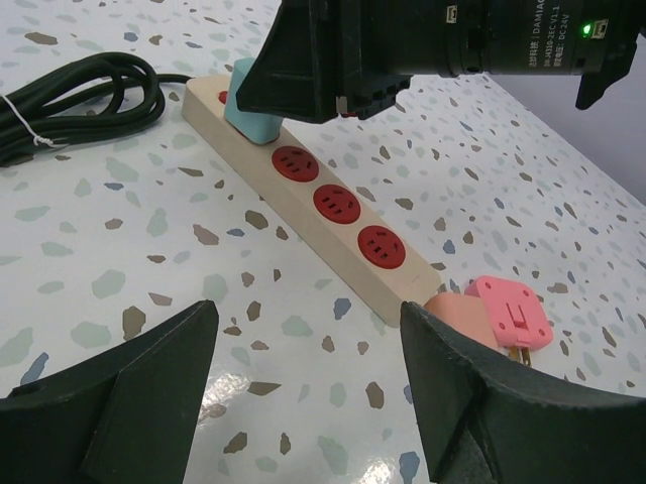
Does a band rising from the image's bottom edge touch the teal plug before it touches the beige power strip? no
If the beige power strip tows the teal plug behind it, which way is the pair heading in the image, left or right? right
Moving rightward in the image from the beige power strip, is the gripper heading away from or toward the teal plug? away from
